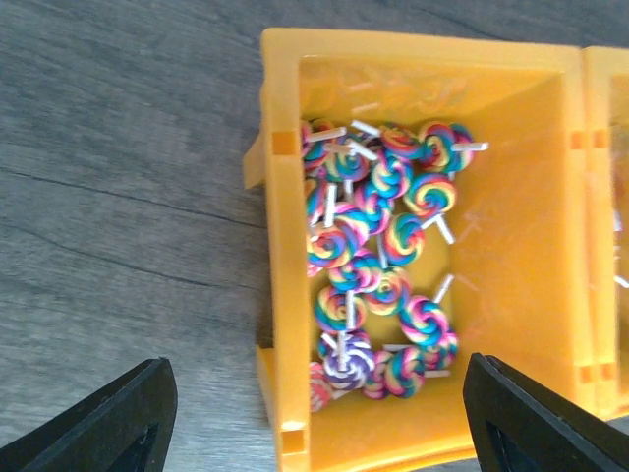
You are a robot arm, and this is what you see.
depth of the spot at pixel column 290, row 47 The distance from the camera to the spot at pixel column 290, row 47 is 0.111 metres.
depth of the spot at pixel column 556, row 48 The distance from the camera to the spot at pixel column 556, row 48 is 0.138 metres.
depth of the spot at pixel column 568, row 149 The distance from the camera to the spot at pixel column 568, row 149 is 0.141 metres.
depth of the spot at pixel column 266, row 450 The distance from the camera to the spot at pixel column 266, row 450 is 0.193 metres.
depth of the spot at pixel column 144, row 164 The distance from the camera to the spot at pixel column 144, row 164 is 0.174 metres.
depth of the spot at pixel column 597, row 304 The distance from the camera to the spot at pixel column 597, row 304 is 0.144 metres.
